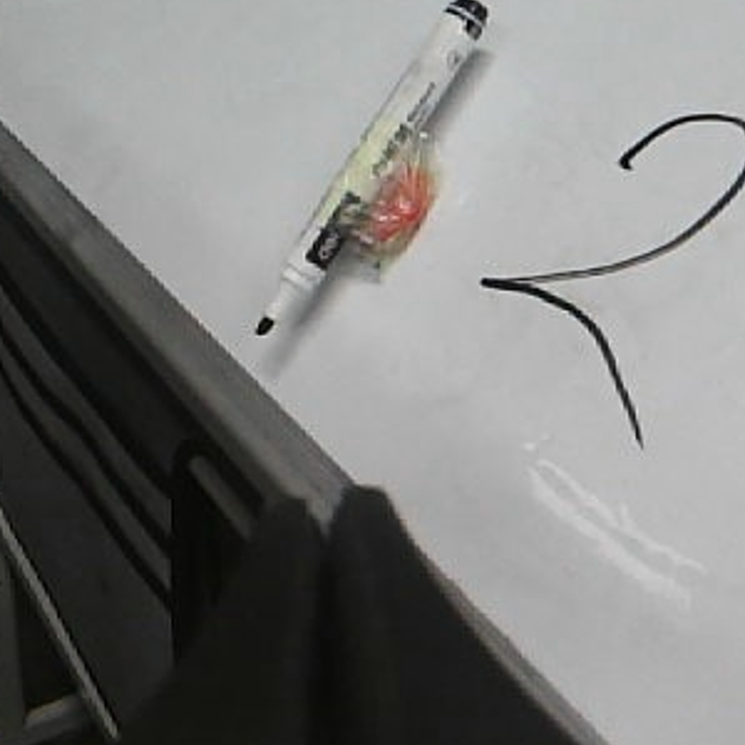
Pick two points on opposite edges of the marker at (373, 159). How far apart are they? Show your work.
True span: about 14.0 cm
Edge pixels: (261, 333), (478, 0)
Apparent span = sqrt((478 - 261)^2 + (333 - 0)^2) = 397 px
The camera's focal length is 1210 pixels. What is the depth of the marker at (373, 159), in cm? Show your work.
Depth = focal length * true span / apparent span = 1210 * 14.0 / 397 = 42.7 cm
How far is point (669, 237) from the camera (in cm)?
35.2
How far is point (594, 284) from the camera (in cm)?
36.2
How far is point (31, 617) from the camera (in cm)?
125.9
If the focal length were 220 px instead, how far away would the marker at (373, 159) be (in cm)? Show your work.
Depth = focal length * true span / apparent span = 220 * 14.0 / 397 = 7.8 cm
